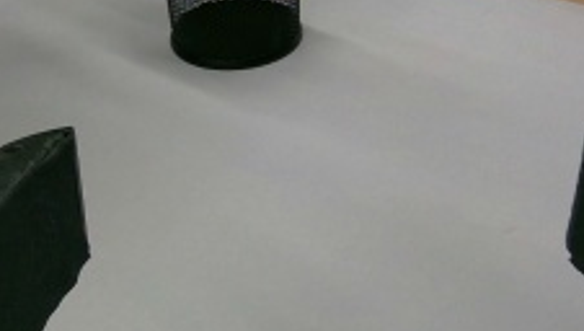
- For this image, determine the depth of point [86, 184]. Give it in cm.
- 25.3 cm
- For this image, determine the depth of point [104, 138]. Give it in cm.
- 27.8 cm
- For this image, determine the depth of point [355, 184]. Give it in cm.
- 25.0 cm
